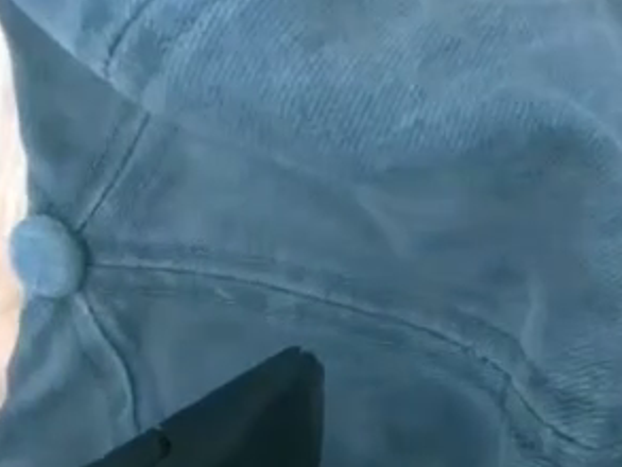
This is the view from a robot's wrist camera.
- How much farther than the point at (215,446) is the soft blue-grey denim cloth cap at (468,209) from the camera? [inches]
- about 1.5 in
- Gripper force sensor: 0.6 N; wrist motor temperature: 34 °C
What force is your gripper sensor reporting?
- My gripper force sensor is reporting 0.6 N.
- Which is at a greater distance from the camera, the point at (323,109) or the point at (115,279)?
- the point at (115,279)
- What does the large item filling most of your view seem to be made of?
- It seems to be made of a woven fabric that looks like denim or cotton twill.
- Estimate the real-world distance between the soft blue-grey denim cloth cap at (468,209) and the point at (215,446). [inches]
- about 2.3 in
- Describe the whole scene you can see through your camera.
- A blue cloth cap fills nearly the whole view, with stitched seams running out from a round fabric-covered button at the left. A dark, angular shape, probably part of the gripper, pokes in from the bottom edge. A strip of pale, pinkish background shows at the far left.
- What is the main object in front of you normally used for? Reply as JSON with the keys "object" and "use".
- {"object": "cap", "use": "worn on the head, often for shade or style"}
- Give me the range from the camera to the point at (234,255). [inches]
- about 5.1 in
